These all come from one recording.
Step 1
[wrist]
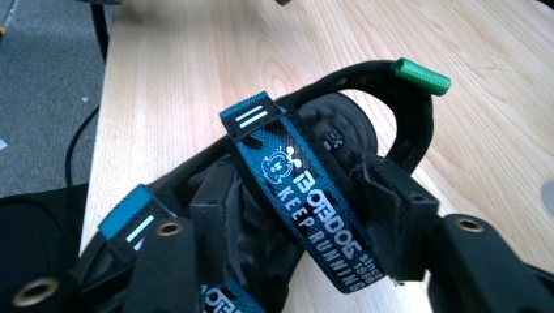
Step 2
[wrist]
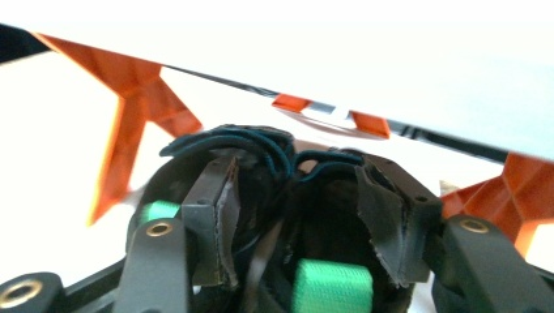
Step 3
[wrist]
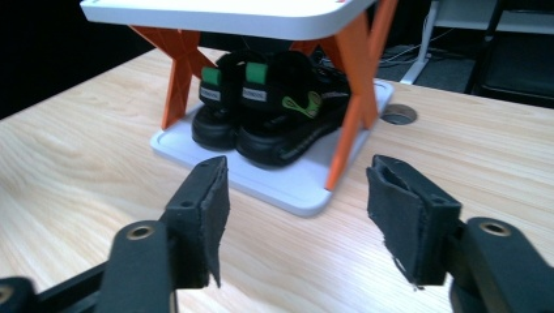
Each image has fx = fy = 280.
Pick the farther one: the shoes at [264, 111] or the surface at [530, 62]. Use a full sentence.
Comparing the shoes at [264, 111] with the surface at [530, 62], the object at greater depth is the surface at [530, 62].
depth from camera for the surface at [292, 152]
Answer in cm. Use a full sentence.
The camera's distance to the surface at [292, 152] comes out to 29.3cm.
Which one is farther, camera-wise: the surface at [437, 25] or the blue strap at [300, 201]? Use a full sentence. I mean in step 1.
Out of the surface at [437, 25] and the blue strap at [300, 201], the one further from the camera is the surface at [437, 25].
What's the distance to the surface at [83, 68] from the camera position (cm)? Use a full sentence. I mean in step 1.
The surface at [83, 68] appears at a camera distance of 109.8cm.
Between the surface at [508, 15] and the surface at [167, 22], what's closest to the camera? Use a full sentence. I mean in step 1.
Between the surface at [167, 22] and the surface at [508, 15], the nearer to the camera turns out to be the surface at [167, 22].
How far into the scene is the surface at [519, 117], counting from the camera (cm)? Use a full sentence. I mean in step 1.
From where the picture was taken, the surface at [519, 117] is about 26.3cm away.
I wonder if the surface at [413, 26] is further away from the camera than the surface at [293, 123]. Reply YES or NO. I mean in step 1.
YES.
